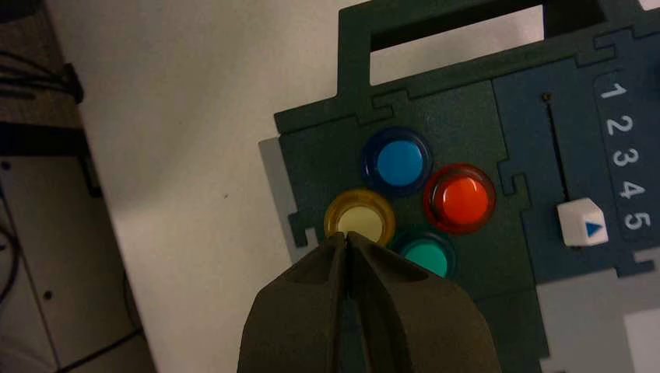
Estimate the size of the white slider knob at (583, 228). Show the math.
Actual size ≈ 2.0 cm
Opposite edges: (577, 199), (587, 245)
Size in pixels = √((587 - 577)² + (245 - 199)²) = 47 px
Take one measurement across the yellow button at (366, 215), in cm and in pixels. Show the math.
Actual size ≈ 3.2 cm
Opposite edges: (327, 208), (395, 221)
Size in pixels = √((395 - 327)² + (221 - 208)²) = 69 px
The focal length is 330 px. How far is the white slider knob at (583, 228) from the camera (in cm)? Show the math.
Depth = focal length · actual size / size in pixels = 330 · 2.0 / 47 = 14.0 cm
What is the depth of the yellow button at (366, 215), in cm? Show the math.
Depth = focal length · actual size / size in pixels = 330 · 3.2 / 69 = 15.3 cm
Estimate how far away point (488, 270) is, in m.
0.155
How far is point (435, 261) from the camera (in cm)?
14.7
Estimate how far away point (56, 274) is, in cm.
37.1
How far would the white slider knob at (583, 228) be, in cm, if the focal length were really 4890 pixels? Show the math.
Depth = focal length · actual size / size in pixels = 4890 · 2.0 / 47 = 208.1 cm
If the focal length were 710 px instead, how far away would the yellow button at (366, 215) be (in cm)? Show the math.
Depth = focal length · actual size / size in pixels = 710 · 3.2 / 69 = 32.9 cm
